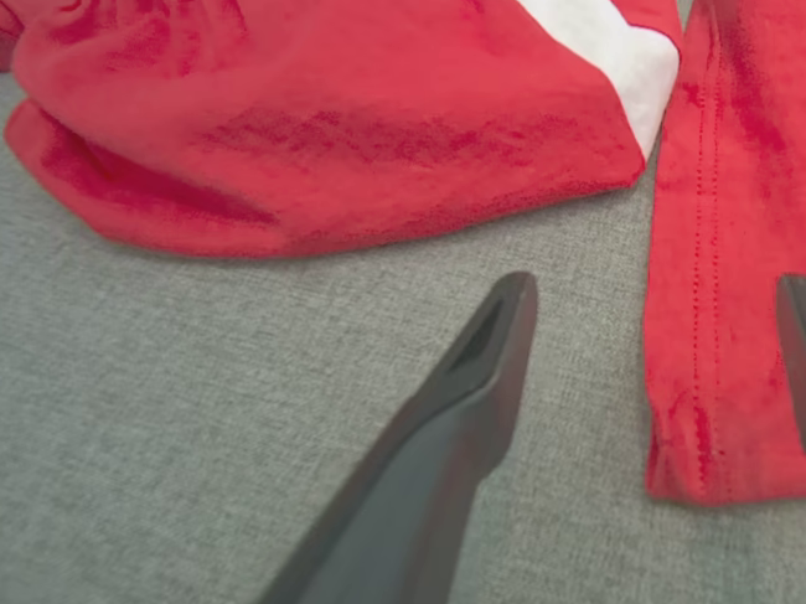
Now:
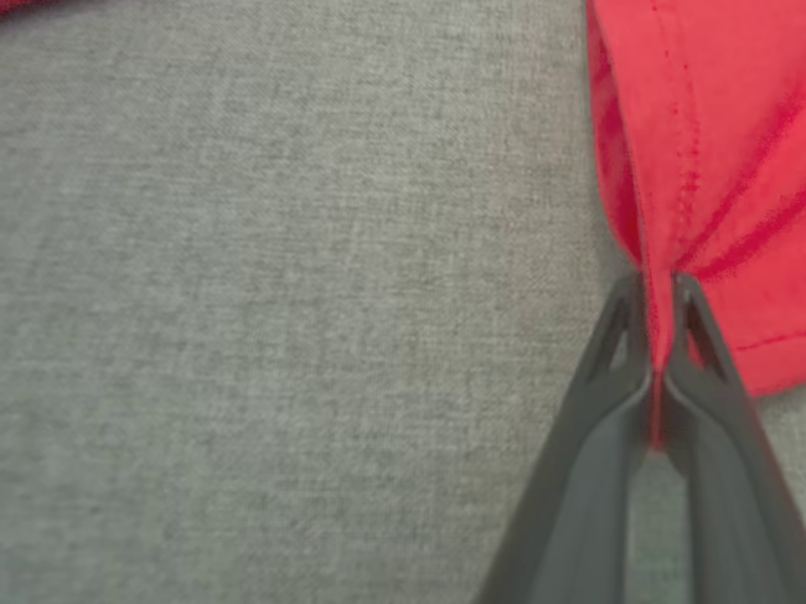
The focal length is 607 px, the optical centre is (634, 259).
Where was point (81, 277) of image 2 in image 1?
[561, 483]
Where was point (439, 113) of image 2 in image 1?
out of view
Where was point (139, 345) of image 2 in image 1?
[608, 560]
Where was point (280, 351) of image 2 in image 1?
[719, 591]
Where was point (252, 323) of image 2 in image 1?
[694, 557]
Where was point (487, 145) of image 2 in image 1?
out of view
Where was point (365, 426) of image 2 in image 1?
out of view
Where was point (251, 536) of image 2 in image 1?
out of view
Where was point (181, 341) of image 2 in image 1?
[640, 564]
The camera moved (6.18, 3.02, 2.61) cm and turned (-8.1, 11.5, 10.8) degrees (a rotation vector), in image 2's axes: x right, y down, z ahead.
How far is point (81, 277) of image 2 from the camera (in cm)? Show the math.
Same point in image 1: (561, 483)
Lens distortion: too large to triangulate
Depth by eye: about 10.1 cm
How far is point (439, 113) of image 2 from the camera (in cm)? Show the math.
Same point in image 1: out of view, so can't triangulate
Depth by eye: about 13.0 cm
